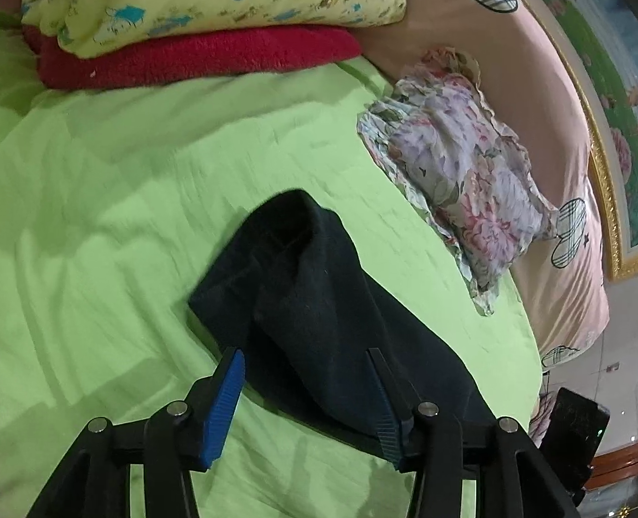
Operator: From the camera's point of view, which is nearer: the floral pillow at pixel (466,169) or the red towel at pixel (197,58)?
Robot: red towel
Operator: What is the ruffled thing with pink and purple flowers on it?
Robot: It is a small pillow with a frilly edge.
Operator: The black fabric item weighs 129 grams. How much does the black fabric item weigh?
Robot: The black fabric item weighs 129 grams.
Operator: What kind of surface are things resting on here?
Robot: A bed with a light green sheet
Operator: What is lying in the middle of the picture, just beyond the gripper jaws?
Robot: It is a crumpled piece of black cloth.
